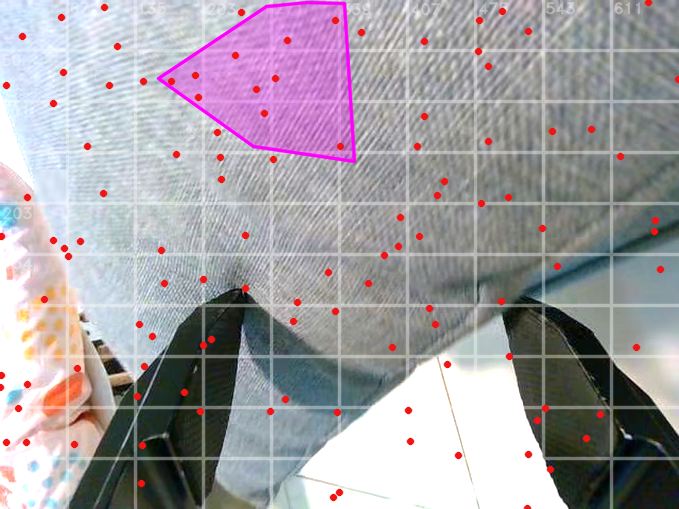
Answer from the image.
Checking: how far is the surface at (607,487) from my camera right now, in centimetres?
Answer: 7.4cm or so.
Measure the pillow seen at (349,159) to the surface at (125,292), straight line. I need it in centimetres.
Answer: Roughly 10.1cm in a straight line.
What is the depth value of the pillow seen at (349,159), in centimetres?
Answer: Around 6.9cm.
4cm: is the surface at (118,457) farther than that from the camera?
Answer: yes
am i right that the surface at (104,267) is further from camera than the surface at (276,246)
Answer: yes
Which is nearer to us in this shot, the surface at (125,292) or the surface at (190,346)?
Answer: The surface at (190,346) is nearer the lens.
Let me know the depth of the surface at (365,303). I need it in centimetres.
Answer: Its depth is about 8.9cm.
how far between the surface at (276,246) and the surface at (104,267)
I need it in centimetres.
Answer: About 7.9cm apart.
